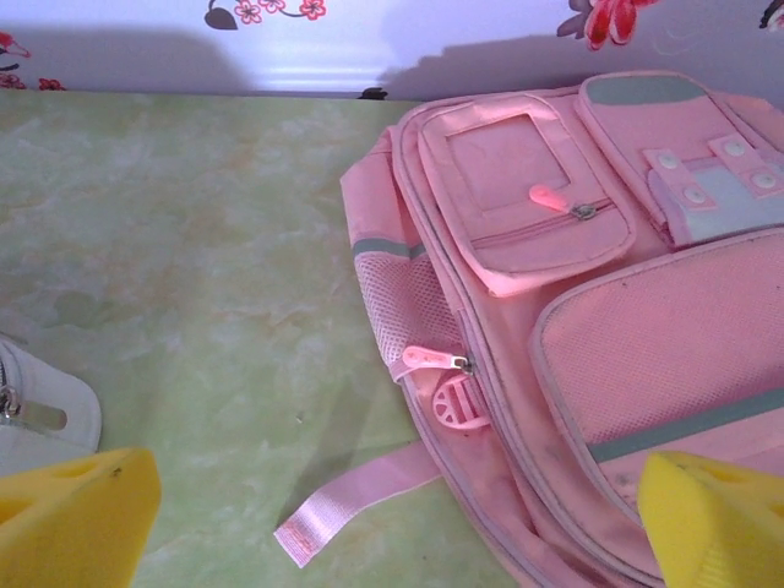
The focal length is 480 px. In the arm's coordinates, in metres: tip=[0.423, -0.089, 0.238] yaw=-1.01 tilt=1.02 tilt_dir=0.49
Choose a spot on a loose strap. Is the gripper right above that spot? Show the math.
Loose strap: at (354, 496)
Going straight down, the gripper lands at: (358, 522)
Error right in the image ≈ -0.003 m
Error up in the image ≈ 0.012 m
Image right, in the arm's axes = (cos(yaw), sin(yaw)) = (cos(-1.01), sin(-1.01)) = (0.532, -0.847)
Image up, in the arm's axes = (-sin(yaw), cos(yaw)) = (0.847, 0.532)
Move = error right × image right + error up × image up = -0.003 × (0.532, -0.847) + 0.012 × (0.847, 0.532) = (0.009, 0.009) m
Target = tip + move = (0.423, -0.089) + (0.009, 0.009) = (0.432, -0.080) m
Distance to move = √(0.009² + 0.009²) = 0.013 m
Lined up (within 0.02 m)? 0.013 < 0.02, so yes
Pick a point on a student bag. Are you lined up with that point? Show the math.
Student bag: at (636, 343)
Going straight down, the gripper lands at: (358, 522)
Error right in the image ≈ 0.150 m
Error up in the image ≈ 0.089 m
Image right, in the arm's axes = (cos(yaw), sin(yaw)) = (cos(-1.01), sin(-1.01)) = (0.532, -0.847)
Image up, in the arm's axes = (-sin(yaw), cos(yaw)) = (0.847, 0.532)
Move = error right × image right + error up × image up = 0.150 × (0.532, -0.847) + 0.089 × (0.847, 0.532) = (0.155, -0.080) m
Target = tip + move = (0.423, -0.089) + (0.155, -0.080) = (0.578, -0.169) m
Distance to move = √(0.155² + (-0.080)²) = 0.174 m
Lined up (within 0.02 m)? 0.174 ≥ 0.02, so no
